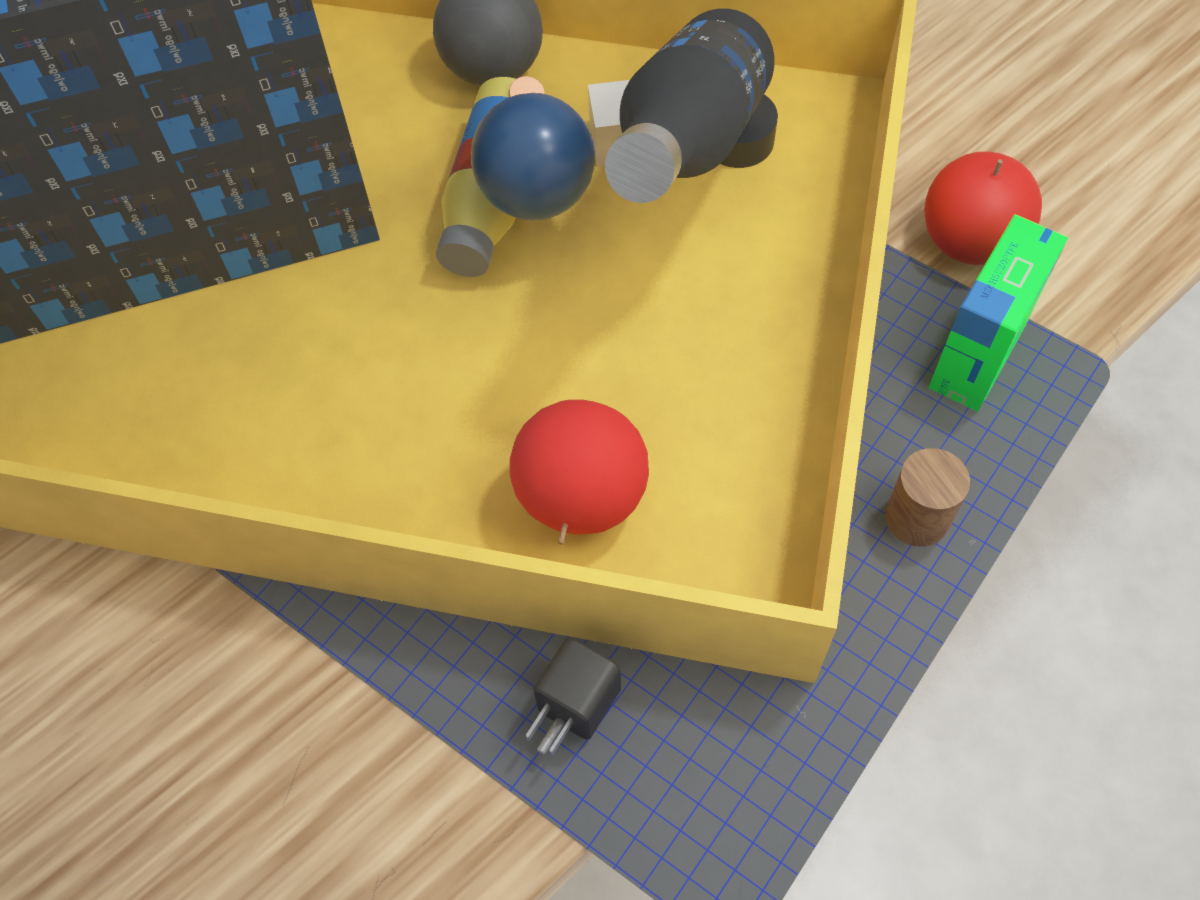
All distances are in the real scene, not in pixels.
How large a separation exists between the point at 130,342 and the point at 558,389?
0.795 ft

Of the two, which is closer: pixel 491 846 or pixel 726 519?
pixel 491 846

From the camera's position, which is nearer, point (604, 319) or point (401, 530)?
point (401, 530)

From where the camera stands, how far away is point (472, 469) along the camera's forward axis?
2.165 ft

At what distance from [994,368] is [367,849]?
1.256 ft

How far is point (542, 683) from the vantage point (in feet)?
1.862

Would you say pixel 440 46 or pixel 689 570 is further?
pixel 440 46

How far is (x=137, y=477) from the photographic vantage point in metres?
0.662

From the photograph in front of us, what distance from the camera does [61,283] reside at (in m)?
0.679

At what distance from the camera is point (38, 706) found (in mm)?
608

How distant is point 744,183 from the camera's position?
746mm

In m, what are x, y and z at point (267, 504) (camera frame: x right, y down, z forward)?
(-0.173, 0.028, 0.653)

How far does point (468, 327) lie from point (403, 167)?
0.125 metres

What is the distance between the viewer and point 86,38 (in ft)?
1.822

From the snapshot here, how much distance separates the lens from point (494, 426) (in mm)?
672

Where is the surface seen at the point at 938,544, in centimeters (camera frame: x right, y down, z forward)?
(17.1, 4.8, 63.6)

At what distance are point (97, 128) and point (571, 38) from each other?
322 mm
